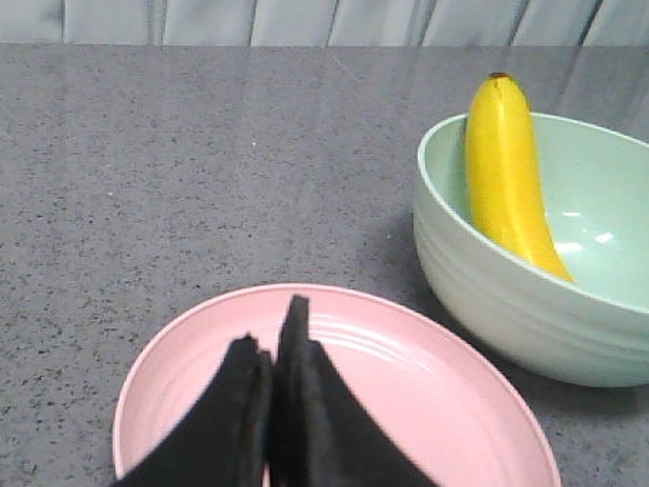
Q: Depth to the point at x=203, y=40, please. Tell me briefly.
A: The depth is 28.0 inches.
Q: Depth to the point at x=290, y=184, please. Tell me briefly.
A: The depth is 20.6 inches.
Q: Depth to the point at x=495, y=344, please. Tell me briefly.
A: The depth is 14.4 inches.
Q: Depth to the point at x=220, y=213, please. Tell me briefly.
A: The depth is 18.7 inches.
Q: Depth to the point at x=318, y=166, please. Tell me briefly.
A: The depth is 21.9 inches.
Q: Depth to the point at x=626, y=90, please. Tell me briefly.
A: The depth is 33.2 inches.
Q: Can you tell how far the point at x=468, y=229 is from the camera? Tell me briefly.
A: Looks like 13.1 inches.
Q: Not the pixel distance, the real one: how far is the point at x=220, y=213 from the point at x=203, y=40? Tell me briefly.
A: My estimate is 12.1 inches.
